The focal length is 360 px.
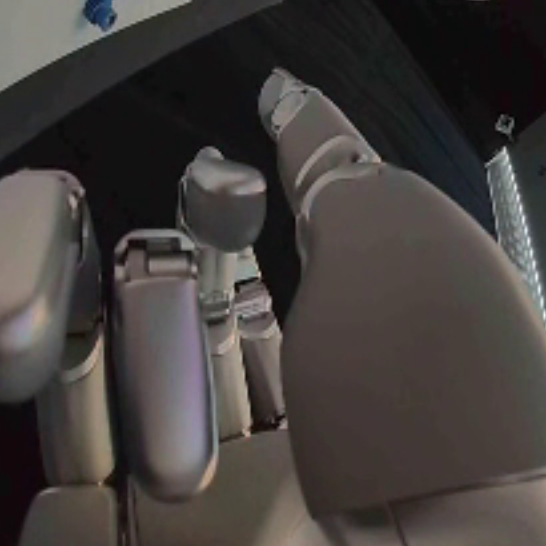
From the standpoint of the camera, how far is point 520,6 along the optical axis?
1951 millimetres

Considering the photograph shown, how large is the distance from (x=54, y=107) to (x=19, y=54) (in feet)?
0.334

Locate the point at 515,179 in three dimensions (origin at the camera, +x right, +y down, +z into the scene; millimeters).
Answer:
(1765, -512, 2211)

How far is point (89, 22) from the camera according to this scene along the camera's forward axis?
244 mm

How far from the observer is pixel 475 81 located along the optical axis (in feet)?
7.608

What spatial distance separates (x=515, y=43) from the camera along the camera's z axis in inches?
82.29

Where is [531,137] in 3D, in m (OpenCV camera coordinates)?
(2.017, -0.813, 2.266)

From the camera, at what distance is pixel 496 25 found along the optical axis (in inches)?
81.82

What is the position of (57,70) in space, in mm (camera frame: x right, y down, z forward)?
(-191, -133, 262)

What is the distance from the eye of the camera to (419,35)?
7.534 feet

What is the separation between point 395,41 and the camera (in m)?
2.367

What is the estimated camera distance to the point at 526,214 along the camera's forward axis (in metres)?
1.965

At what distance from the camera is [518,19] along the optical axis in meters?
2.001
